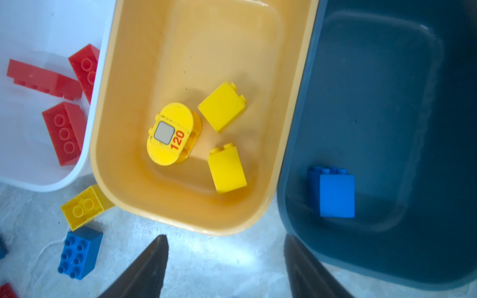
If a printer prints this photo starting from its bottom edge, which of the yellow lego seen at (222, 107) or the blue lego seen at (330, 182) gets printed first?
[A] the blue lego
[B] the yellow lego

A

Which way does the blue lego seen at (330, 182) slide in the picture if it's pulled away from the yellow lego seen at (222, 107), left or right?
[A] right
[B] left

A

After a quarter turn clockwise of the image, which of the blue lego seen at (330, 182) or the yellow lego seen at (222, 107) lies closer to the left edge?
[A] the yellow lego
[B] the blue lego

B

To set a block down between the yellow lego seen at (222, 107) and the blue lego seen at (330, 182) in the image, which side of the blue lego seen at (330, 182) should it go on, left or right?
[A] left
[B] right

A

